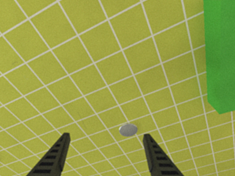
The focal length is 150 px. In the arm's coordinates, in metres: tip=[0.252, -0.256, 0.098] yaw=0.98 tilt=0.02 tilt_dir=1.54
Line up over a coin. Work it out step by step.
Coin: at (128, 129)
Spot straight below the gripper: (106, 105)
Error right in the image ~ 0.030 m
Error up in the image ~ -0.040 m
Image right, in the arm's axes = (cos(yaw), sin(yaw)) = (cos(0.98), sin(0.98)) = (0.557, 0.830)
Image up, in the arm's axes = (-sin(yaw), cos(yaw)) = (-0.830, 0.557)
Move = error right * image right + error up * image up = 0.030 * (0.557, 0.830) + (-0.040) * (-0.830, 0.557) = (0.050, 0.003) m
Goal = tip + move = (0.252, -0.256) + (0.050, 0.003) = (0.302, -0.253) m
Distance to move = sqrt(0.050**2 + 0.003**2) = 0.050 m
Lined up before the move (within 0.02 m)? 0.050 >= 0.02, so no
